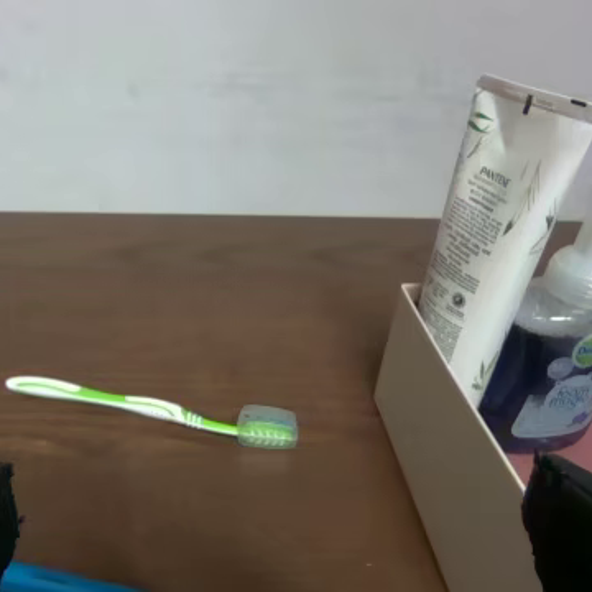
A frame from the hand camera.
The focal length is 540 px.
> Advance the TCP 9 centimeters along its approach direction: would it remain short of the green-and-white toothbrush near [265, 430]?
yes
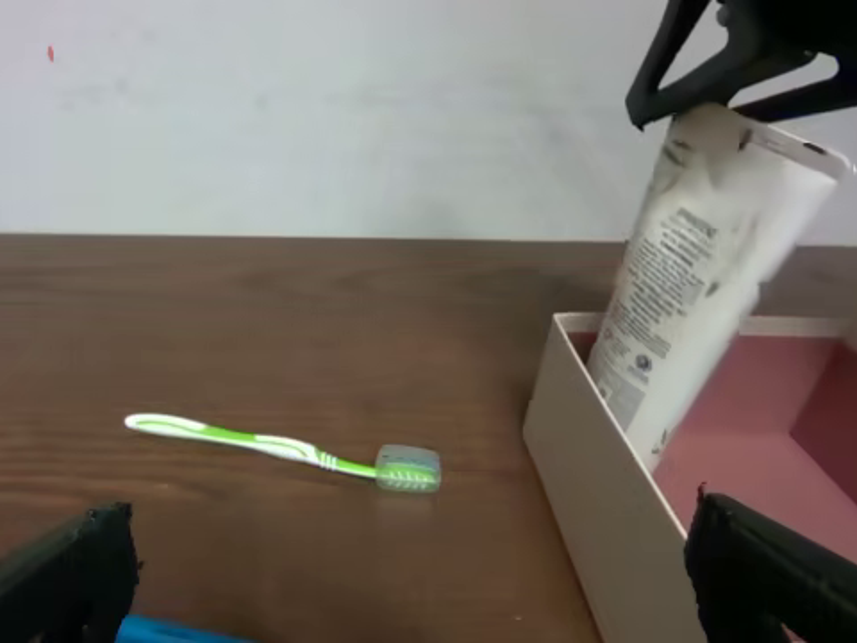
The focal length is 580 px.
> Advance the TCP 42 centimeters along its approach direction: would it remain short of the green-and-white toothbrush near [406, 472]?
no
